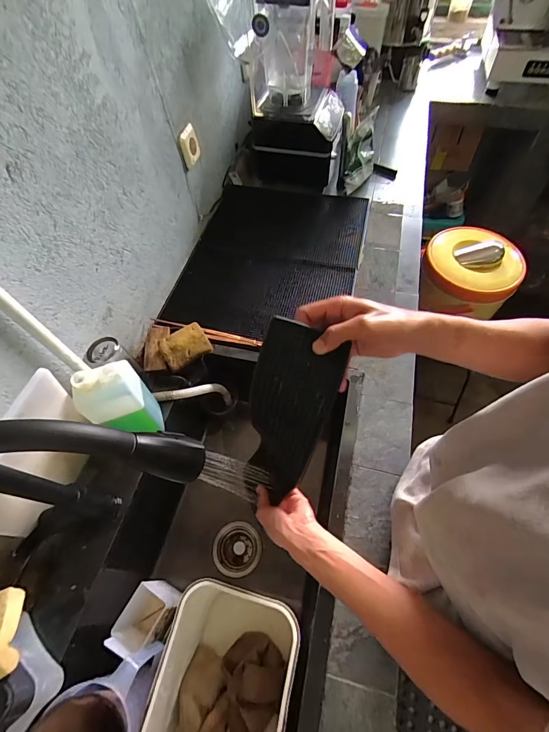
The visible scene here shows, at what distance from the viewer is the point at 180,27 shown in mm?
731

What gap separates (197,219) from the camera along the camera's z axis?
97.2 centimetres

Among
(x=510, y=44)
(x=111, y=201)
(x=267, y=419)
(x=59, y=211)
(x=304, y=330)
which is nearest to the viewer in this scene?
(x=304, y=330)

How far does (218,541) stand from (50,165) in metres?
0.77

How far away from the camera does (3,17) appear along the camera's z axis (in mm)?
395

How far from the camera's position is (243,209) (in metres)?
1.06

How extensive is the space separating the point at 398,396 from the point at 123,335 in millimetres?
597

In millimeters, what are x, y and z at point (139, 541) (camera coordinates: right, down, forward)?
(-303, 391, 802)

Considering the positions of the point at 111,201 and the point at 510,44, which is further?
the point at 510,44

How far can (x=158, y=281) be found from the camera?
2.793 ft

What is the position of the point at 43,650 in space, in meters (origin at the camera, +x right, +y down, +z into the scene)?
(-0.338, 0.414, 0.530)

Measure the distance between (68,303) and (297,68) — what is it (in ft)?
3.03

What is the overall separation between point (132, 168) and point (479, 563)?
0.82 meters

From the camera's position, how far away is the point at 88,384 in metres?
0.54

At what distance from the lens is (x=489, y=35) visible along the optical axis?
1.67 metres

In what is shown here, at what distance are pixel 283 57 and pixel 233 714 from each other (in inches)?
57.53

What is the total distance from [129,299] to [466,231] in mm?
1135

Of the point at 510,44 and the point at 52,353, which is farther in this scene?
the point at 510,44

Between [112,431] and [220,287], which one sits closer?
[112,431]

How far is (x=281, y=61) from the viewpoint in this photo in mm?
924

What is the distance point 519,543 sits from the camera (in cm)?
28.7

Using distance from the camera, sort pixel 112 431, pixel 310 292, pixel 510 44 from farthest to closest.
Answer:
pixel 510 44
pixel 310 292
pixel 112 431

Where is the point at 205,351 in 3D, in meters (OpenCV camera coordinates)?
(-0.149, -0.033, 0.751)
